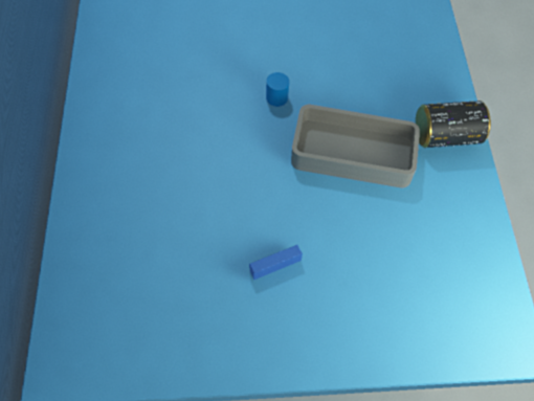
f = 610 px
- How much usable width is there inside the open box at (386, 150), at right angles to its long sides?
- 94 mm
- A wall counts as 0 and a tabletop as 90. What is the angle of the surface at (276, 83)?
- 89°
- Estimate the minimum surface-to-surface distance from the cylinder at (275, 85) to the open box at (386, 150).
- 46 mm
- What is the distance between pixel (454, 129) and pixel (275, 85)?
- 312 mm
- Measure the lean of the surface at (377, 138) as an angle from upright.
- 89°
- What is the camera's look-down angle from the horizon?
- 60°
